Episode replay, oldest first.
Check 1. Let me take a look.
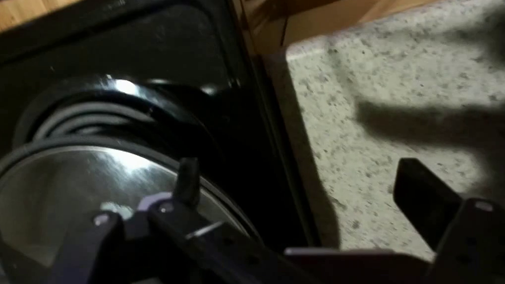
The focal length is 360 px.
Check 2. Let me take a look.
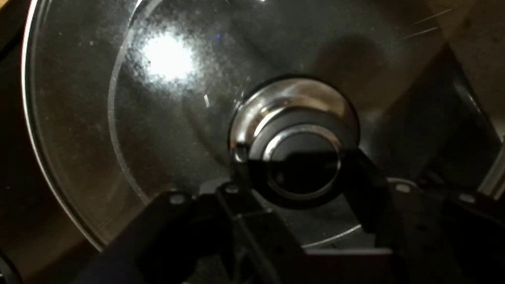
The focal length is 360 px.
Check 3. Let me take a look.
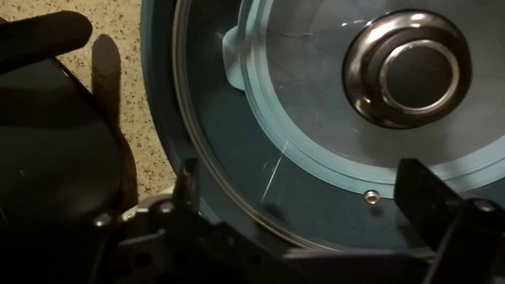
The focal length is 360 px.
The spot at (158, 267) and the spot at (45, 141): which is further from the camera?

The spot at (45, 141) is further.

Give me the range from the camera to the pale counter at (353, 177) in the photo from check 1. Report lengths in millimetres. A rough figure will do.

Around 389 millimeters.

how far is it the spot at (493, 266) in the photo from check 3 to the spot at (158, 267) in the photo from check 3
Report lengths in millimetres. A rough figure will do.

About 91 millimeters.

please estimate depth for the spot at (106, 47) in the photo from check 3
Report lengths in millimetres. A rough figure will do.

Its depth is about 359 millimeters.

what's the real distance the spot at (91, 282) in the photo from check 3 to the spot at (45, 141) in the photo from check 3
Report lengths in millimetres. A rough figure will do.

roughly 262 millimeters

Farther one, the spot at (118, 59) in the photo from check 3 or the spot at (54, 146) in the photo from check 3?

The spot at (118, 59) in the photo from check 3 is the more distant one.

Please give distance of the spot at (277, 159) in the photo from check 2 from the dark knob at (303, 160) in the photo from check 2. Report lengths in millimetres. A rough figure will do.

That's roughly 11 millimeters.

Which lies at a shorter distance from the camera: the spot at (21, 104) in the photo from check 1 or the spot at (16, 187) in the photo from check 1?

The spot at (16, 187) in the photo from check 1 is in front.

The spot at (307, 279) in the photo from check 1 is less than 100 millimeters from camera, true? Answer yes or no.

Yes

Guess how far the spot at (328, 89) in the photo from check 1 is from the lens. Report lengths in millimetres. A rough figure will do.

I'd say 357 millimeters.

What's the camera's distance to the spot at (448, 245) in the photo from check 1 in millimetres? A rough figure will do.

95 millimeters from the camera.

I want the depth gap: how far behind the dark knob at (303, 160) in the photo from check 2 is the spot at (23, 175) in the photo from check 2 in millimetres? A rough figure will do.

The spot at (23, 175) in the photo from check 2 is 218 millimeters farther back.

